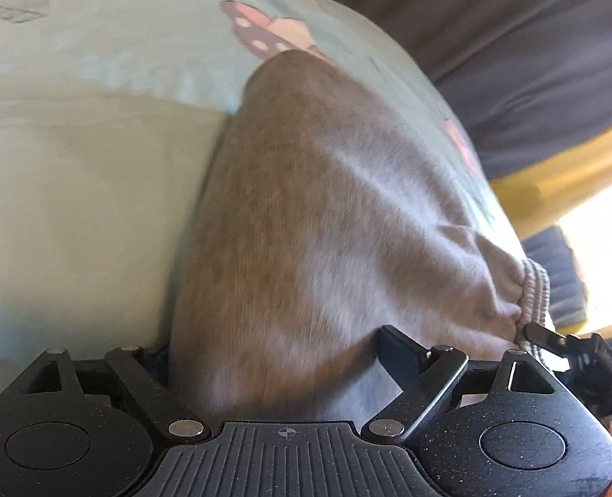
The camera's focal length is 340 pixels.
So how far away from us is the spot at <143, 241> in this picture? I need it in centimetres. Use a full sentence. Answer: From where the picture was taken, the spot at <143, 241> is about 13.8cm away.
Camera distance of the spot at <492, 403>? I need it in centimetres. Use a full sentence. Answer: The spot at <492, 403> sits 6.5cm from the camera.
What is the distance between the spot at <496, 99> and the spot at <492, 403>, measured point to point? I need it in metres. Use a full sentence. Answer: The straight-line distance between the spot at <496, 99> and the spot at <492, 403> is 1.318m.
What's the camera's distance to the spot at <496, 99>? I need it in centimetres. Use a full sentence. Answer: From where the picture was taken, the spot at <496, 99> is about 103.7cm away.
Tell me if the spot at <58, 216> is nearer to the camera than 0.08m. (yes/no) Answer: No.
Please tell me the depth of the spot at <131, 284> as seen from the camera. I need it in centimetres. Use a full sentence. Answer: The z-distance from the camera to the spot at <131, 284> is 12.7cm.
